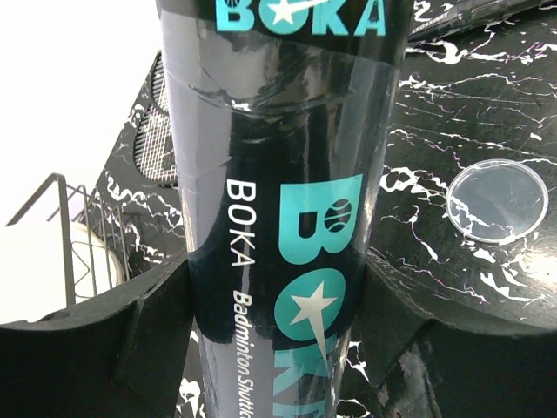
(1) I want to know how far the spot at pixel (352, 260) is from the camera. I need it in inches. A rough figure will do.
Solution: Approximately 4 inches.
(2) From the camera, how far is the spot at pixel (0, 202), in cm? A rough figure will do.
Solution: Approximately 53 centimetres.
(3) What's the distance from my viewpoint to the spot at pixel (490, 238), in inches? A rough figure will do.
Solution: Approximately 10 inches.
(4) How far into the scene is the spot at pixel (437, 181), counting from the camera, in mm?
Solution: Approximately 290 millimetres.
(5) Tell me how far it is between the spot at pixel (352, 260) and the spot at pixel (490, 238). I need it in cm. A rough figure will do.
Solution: Approximately 21 centimetres.
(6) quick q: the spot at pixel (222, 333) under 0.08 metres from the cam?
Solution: No.
